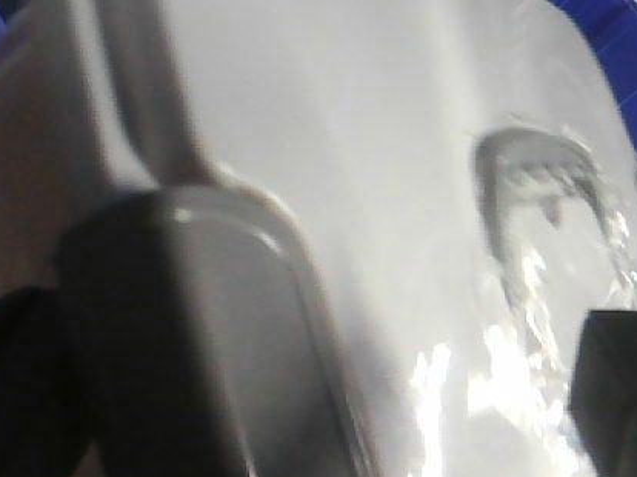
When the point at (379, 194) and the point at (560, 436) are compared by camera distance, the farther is the point at (560, 436).
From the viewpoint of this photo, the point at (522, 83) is 0.211 metres away.
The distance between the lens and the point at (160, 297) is 0.087 metres.
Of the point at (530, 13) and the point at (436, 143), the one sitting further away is the point at (530, 13).
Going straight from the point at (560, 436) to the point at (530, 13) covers 0.133 metres.
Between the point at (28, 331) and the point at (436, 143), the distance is 0.093 metres.
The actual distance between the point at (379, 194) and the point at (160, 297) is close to 0.059 metres.
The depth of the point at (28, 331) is 0.098 metres.
